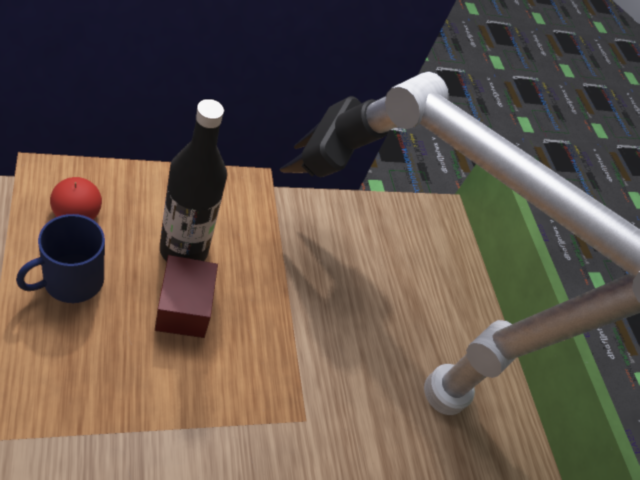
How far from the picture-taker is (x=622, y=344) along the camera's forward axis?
195.9cm

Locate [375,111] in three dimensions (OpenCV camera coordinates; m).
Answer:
(0.071, -0.163, 0.813)

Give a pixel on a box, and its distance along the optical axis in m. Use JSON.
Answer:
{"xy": [186, 297], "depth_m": 0.875}

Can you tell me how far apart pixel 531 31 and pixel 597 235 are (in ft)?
8.162

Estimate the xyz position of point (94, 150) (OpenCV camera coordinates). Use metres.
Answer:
(-0.520, -0.206, 1.476)

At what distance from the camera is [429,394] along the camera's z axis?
3.116ft

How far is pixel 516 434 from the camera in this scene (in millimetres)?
970

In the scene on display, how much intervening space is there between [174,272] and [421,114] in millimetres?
400

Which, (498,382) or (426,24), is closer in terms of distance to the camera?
(498,382)

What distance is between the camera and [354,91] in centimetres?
145.9

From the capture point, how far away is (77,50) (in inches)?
48.88

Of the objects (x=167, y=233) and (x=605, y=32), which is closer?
(x=167, y=233)

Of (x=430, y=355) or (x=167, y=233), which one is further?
(x=430, y=355)

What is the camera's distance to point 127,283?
0.935 m

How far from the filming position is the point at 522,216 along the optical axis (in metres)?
1.046

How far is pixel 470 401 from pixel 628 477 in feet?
0.730

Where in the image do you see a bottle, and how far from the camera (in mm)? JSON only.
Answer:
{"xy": [194, 189], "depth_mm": 825}

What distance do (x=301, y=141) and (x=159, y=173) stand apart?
25.5 cm

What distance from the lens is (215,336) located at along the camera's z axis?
92.6 centimetres
